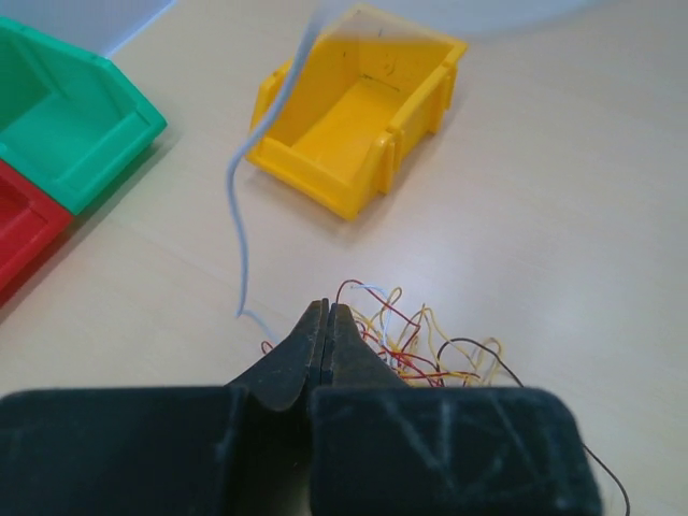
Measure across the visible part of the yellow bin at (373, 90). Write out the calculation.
Real size ≈ 18.3 cm
Opposite edges: (310, 196), (415, 24)
Size in the image = √((415 - 310)² + (196 - 24)²) = 202 px
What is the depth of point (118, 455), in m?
0.03
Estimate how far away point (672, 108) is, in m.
0.42
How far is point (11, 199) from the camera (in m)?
0.37
